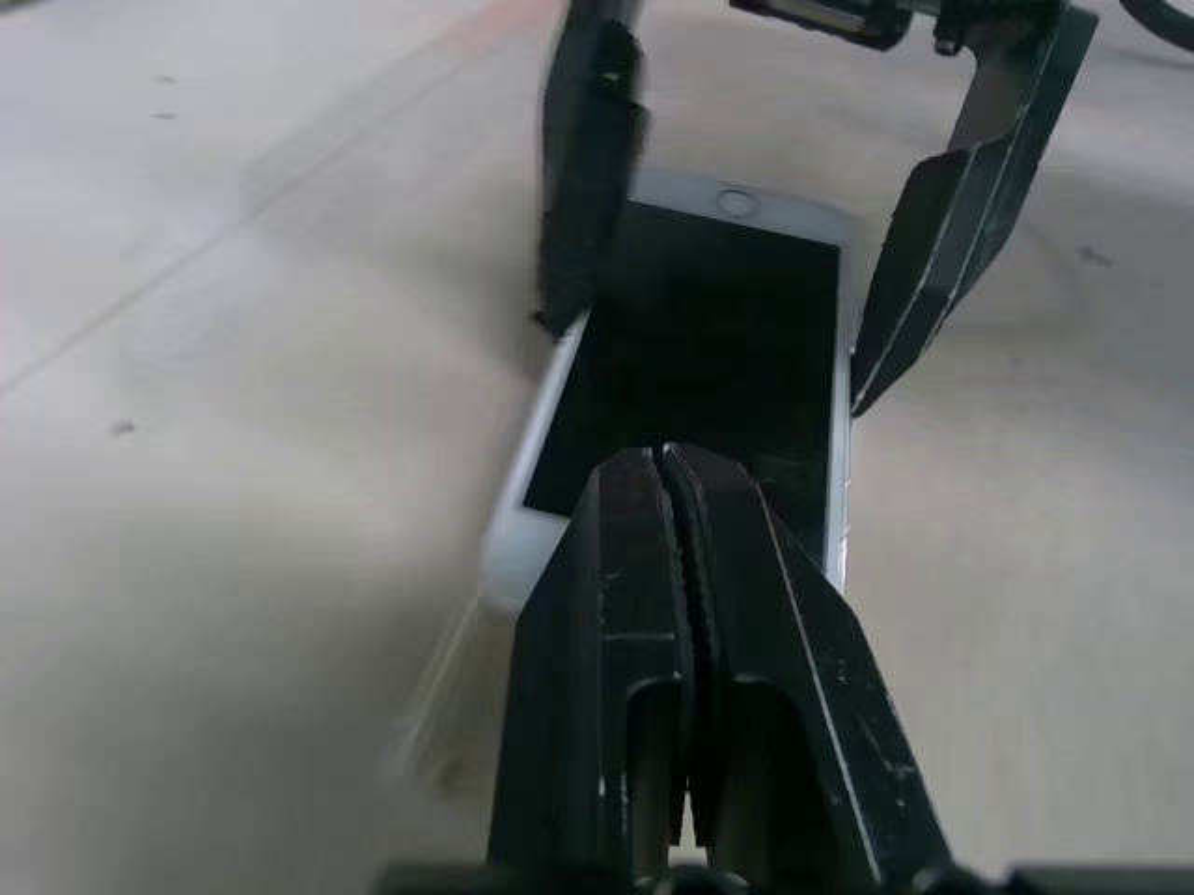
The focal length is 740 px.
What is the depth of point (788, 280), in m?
0.155
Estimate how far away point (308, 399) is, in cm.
14.2
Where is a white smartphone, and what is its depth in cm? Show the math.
Position in the image: (715, 336)
Endpoints: (539, 389), (847, 398)
Size in the image = sqrt((847 - 539)**2 + (398 - 389)**2) = 308 px
True size ~ 5.6 cm
Depth = focal length * true size / size in the image = 740 * 5.6 / 308 = 13.5 cm
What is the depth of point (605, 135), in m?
0.131
